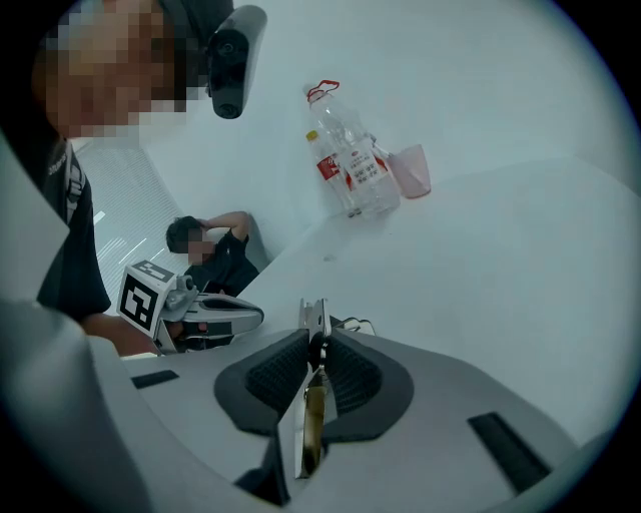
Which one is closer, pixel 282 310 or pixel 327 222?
pixel 282 310

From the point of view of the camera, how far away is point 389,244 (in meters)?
0.22

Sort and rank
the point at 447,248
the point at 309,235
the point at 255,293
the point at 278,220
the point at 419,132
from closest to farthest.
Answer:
the point at 447,248 → the point at 419,132 → the point at 255,293 → the point at 309,235 → the point at 278,220

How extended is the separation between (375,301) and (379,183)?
0.725 feet

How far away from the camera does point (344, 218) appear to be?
41.9 cm

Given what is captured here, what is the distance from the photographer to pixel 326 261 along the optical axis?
0.29m

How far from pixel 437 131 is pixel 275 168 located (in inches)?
18.94

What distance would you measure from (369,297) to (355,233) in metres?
0.17

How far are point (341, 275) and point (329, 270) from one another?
0.04 meters

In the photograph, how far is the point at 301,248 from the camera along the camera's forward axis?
1.378ft

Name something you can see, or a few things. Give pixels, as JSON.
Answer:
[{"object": "handle", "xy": [312, 323]}]

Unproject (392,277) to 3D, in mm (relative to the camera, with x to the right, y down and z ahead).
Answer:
(86, 27, 167)

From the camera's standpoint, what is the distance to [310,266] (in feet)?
1.01

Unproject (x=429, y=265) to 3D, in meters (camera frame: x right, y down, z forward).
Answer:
(0.123, 0.012, 0.147)

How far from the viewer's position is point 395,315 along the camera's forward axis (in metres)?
0.13

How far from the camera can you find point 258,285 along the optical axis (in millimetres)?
396

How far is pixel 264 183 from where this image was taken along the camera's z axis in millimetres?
564

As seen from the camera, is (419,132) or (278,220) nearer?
(419,132)
